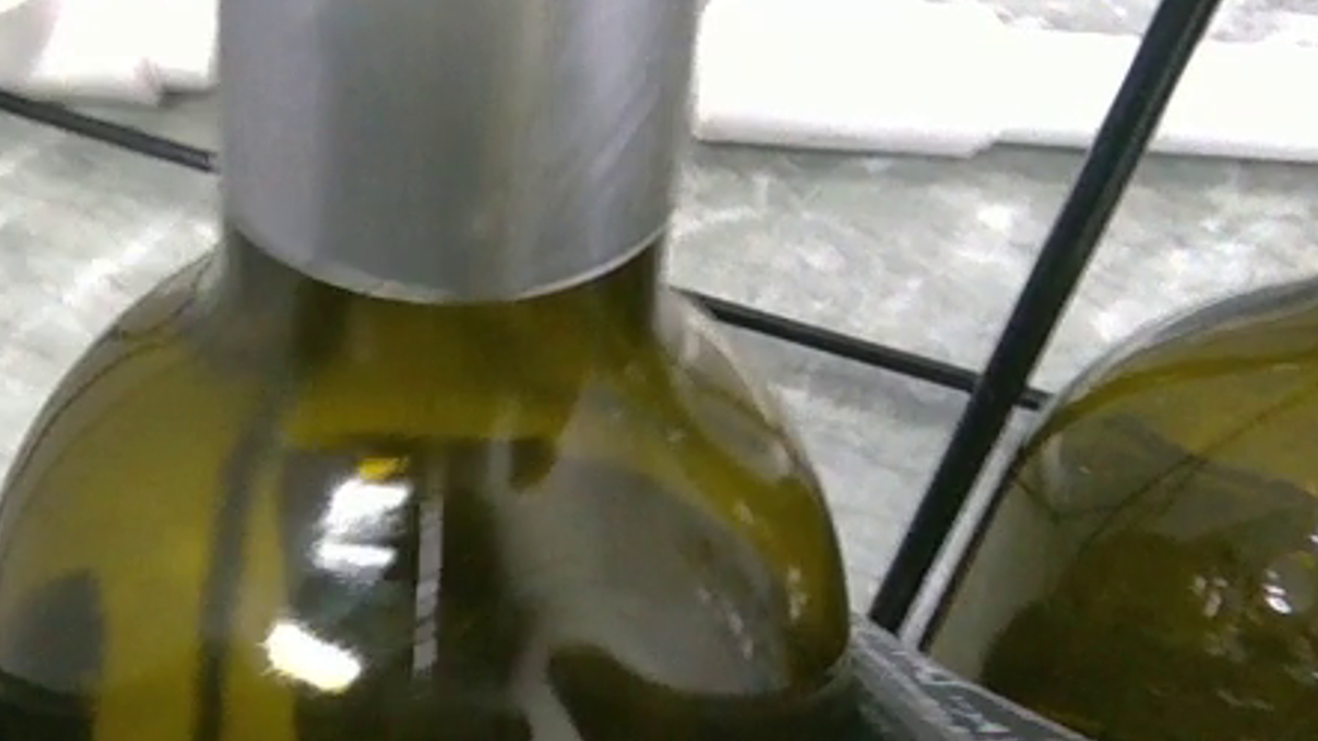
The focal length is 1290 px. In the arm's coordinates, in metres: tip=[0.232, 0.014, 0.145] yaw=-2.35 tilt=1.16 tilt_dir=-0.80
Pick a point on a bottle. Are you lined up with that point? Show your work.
Bottle: at (412, 587)
Going straight down, the gripper lands at: (423, 596)
Gap right in the image ≈ 0.000 m
Gap up in the image ≈ -0.008 m
Image right, in the arm's axes = (cos(yaw), sin(yaw)) = (cos(-2.35), sin(-2.35)) = (-0.703, -0.711)
Image up, in the arm's axes = (-sin(yaw), cos(yaw)) = (0.711, -0.703)
Move = gap right × image right + gap up × image up = 0.000 × (-0.703, -0.711) + (-0.008) × (0.711, -0.703) = (-0.006, 0.006) m
New position = tip + move = (0.232, 0.014) + (-0.006, 0.006) = (0.226, 0.020) m
Length of the move = √((-0.006)² + 0.006²) = 0.008 m
Lined up (within 0.02 m)? 0.008 < 0.02, so yes
